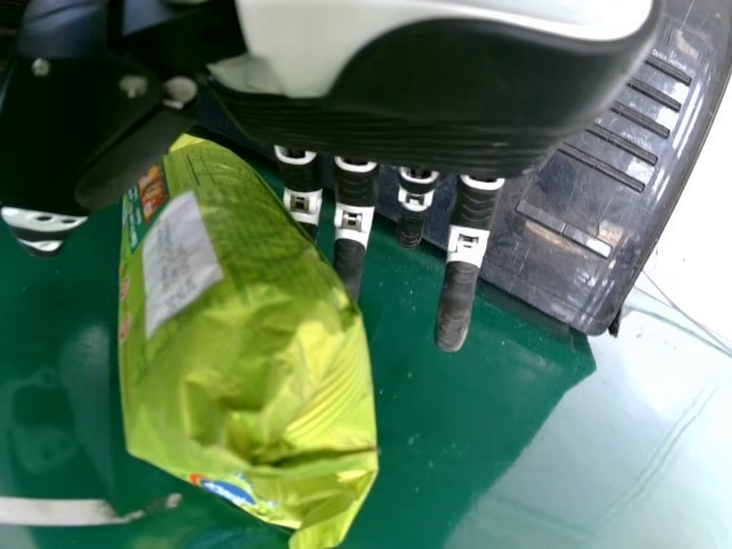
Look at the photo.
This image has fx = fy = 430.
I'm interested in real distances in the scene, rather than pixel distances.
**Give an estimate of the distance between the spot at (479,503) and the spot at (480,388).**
6.3 cm

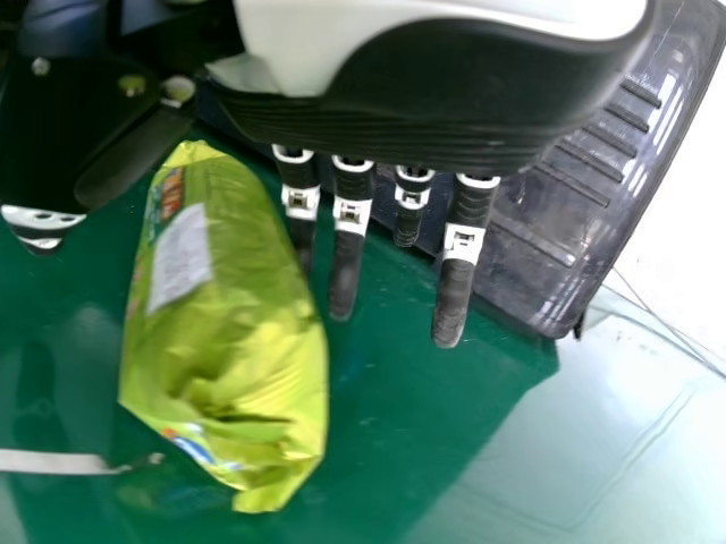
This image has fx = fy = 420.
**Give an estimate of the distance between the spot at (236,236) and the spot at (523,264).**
19.8 cm

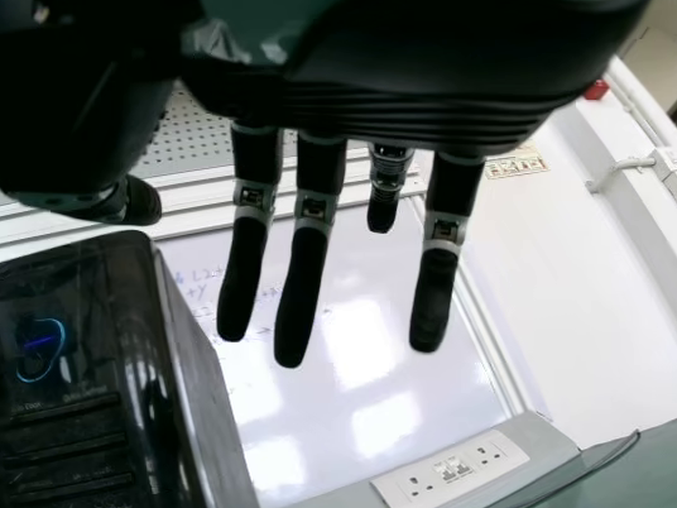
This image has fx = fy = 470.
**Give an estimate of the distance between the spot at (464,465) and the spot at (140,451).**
51.1 cm

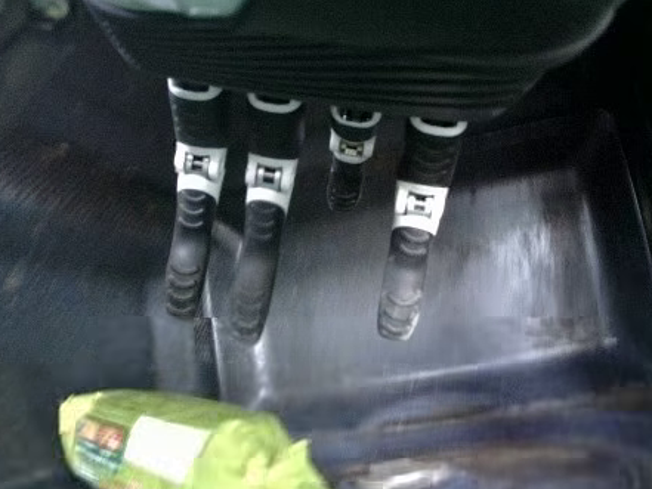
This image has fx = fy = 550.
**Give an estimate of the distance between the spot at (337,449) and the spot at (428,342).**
9.7 cm

